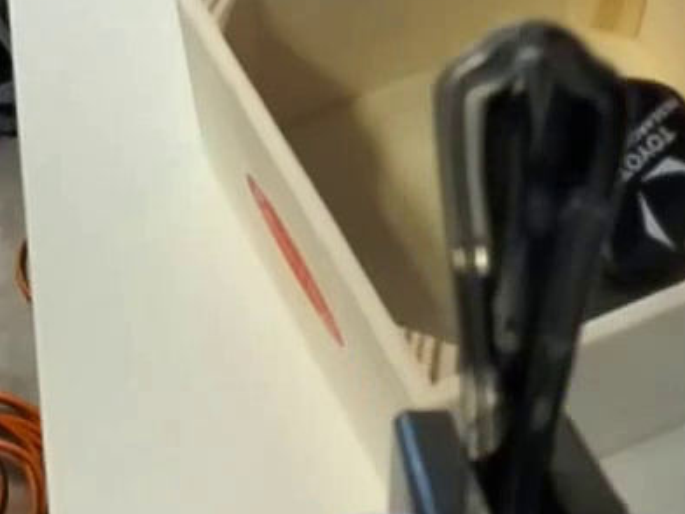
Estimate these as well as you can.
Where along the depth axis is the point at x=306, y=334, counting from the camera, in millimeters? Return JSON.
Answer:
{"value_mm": 323}
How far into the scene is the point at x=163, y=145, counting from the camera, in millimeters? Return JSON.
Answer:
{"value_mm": 367}
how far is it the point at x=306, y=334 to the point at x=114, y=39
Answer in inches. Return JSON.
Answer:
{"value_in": 5.0}
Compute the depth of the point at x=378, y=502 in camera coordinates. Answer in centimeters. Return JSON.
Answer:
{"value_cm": 30.0}
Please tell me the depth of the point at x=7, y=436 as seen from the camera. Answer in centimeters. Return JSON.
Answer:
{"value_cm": 127.6}
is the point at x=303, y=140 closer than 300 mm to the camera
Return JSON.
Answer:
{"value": false}
